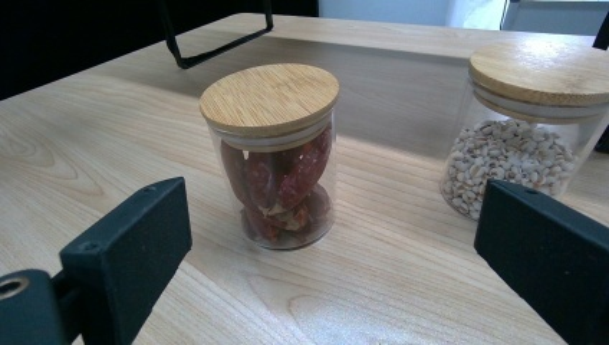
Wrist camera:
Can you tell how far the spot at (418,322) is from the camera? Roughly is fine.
6 inches.
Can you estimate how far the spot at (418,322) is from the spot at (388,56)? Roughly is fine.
16 inches.
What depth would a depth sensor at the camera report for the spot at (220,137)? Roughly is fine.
6 inches.
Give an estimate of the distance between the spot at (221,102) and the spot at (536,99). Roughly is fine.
6 inches.
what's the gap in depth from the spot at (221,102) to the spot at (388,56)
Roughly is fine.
12 inches.
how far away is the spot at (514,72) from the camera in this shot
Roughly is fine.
6 inches.
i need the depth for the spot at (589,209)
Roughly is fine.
8 inches.
